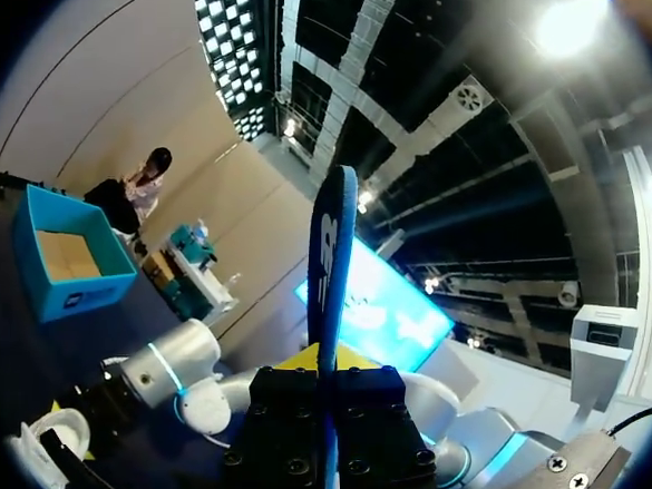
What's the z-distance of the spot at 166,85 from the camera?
132 centimetres
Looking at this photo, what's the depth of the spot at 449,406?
25 centimetres
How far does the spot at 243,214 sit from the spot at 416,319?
187 centimetres
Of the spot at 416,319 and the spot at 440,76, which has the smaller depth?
the spot at 416,319
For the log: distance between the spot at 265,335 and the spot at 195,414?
183 centimetres
